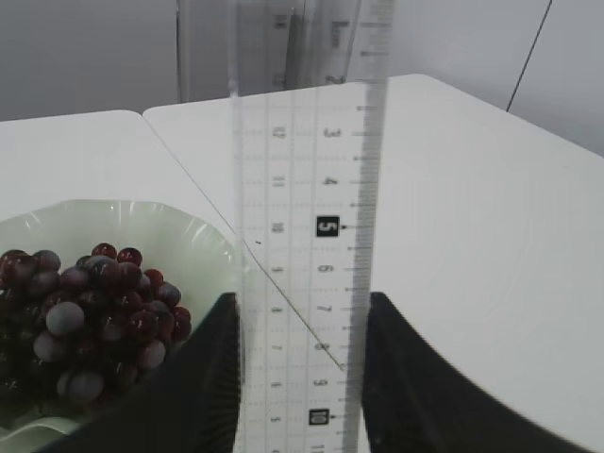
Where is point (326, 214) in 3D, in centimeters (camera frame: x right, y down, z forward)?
(0.5, 0.1, 9.7)

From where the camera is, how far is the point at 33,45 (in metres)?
1.03

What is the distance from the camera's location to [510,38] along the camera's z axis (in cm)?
86.8

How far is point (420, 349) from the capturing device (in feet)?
0.29

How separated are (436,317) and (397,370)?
0.35 meters

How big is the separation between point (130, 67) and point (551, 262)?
40.06 inches

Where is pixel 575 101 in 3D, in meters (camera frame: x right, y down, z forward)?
(0.466, -0.184, 0.803)

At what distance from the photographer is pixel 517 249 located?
0.51 meters

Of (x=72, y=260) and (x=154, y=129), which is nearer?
(x=72, y=260)

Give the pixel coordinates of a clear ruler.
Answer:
(307, 236)

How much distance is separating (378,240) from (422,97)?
486 mm

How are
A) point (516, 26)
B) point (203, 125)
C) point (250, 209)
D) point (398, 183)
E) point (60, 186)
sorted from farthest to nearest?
point (516, 26), point (203, 125), point (398, 183), point (60, 186), point (250, 209)

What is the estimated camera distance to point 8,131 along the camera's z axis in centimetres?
60.3

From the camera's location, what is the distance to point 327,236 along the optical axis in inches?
3.88

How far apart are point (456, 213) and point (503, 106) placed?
18.20 inches

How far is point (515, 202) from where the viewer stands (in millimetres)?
590

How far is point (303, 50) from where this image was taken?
87 mm
